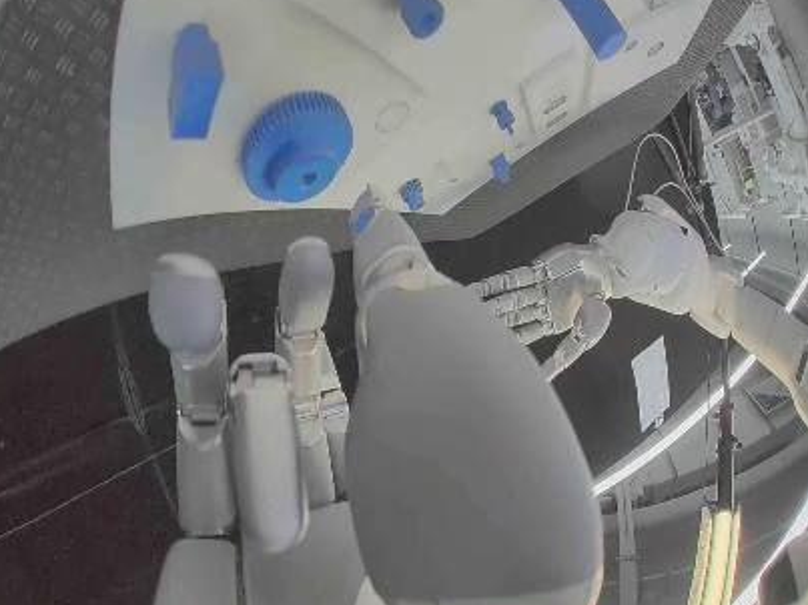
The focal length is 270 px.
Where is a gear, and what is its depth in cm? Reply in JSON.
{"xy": [295, 145], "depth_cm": 10.7}
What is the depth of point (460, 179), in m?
0.29
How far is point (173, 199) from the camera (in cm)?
11.0
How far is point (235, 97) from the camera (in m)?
0.08
